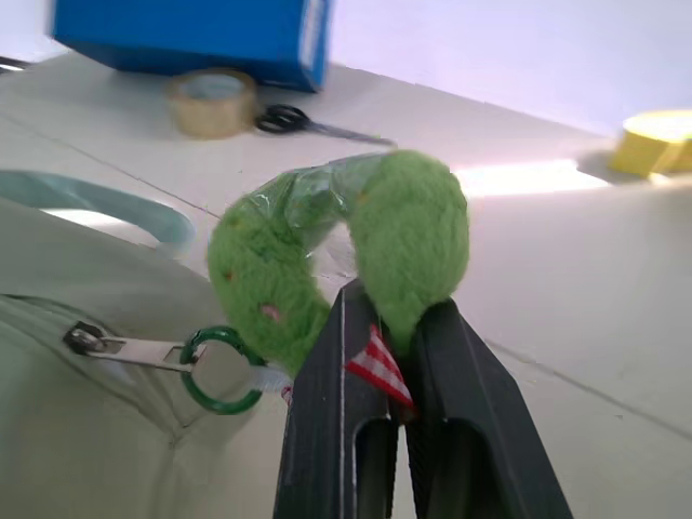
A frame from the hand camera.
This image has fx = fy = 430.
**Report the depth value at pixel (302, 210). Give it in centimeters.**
9.9 cm

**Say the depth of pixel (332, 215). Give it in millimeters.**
96 mm

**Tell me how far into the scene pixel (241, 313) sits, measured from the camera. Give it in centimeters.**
9.9 cm

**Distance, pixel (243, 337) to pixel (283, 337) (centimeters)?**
1.2 cm

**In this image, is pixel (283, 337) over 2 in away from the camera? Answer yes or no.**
yes

